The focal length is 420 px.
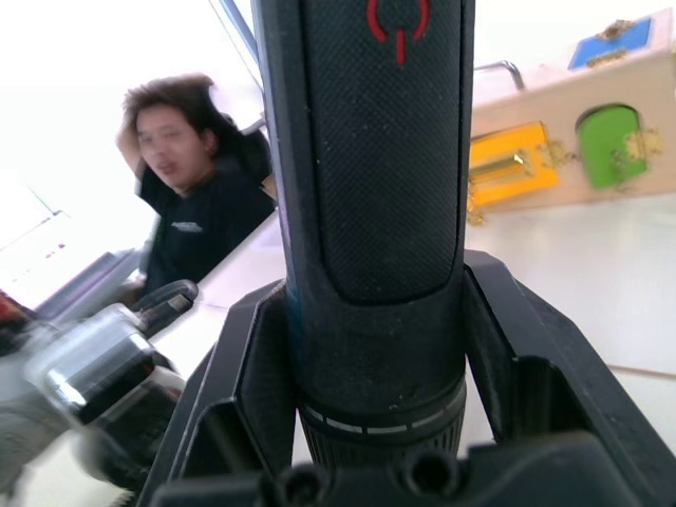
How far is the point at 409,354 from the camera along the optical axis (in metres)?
0.074

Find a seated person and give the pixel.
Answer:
(195, 174)

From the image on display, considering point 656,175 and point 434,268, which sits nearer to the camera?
point 434,268

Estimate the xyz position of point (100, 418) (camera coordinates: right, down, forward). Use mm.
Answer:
(-112, 79, 193)

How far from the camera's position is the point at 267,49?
5.9 centimetres

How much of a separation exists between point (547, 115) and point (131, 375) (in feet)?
1.230

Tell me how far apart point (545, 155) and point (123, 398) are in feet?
1.260

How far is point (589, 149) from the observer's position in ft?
1.159

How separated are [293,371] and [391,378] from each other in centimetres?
2.0

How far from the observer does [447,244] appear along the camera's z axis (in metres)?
0.069

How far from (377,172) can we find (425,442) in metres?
0.053

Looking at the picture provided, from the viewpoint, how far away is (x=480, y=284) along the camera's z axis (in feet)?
0.240

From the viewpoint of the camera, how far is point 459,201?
0.069 m

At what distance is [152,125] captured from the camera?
0.944 m

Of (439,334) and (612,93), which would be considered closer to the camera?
(439,334)

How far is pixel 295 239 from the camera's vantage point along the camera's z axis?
6.7 cm

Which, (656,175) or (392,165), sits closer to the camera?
(392,165)

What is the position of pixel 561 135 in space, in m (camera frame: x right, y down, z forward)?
(0.198, -0.102, 0.366)
